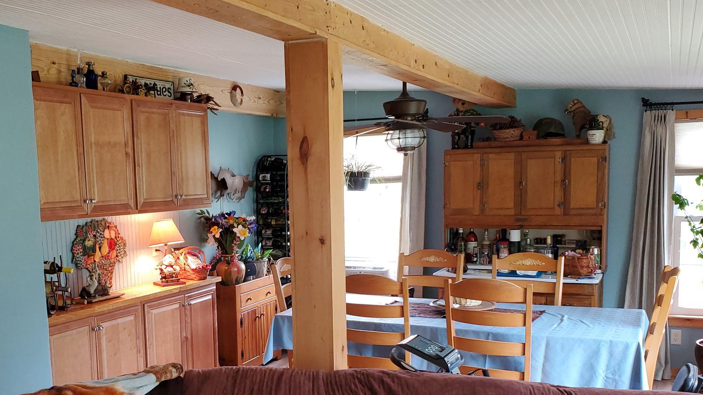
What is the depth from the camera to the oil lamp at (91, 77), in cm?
450.6
